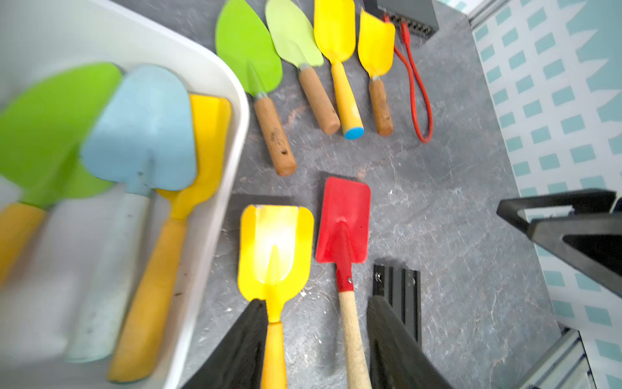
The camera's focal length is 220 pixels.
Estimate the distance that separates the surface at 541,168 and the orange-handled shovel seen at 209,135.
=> approximately 69.8 cm
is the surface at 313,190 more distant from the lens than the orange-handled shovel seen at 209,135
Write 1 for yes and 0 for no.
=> 1
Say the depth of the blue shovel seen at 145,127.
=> approximately 17.6 cm
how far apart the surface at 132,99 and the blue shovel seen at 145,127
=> approximately 2.1 cm
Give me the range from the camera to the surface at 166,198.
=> approximately 18.9 cm
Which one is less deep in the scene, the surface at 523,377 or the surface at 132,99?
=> the surface at 132,99
